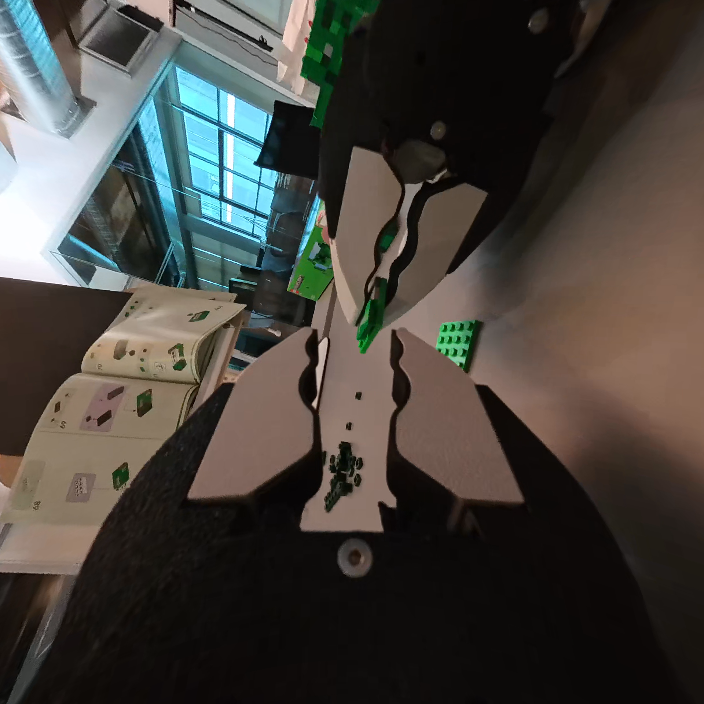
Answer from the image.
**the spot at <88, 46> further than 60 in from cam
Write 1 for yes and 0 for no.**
1

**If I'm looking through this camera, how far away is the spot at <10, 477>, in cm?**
It's roughly 36.7 cm from the lens.

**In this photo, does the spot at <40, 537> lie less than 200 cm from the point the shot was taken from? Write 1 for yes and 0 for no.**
0

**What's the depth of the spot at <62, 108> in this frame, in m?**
2.417 m.

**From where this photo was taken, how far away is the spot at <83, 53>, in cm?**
The depth is 274.4 cm.

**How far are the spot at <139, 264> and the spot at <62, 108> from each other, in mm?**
Around 2680 mm.

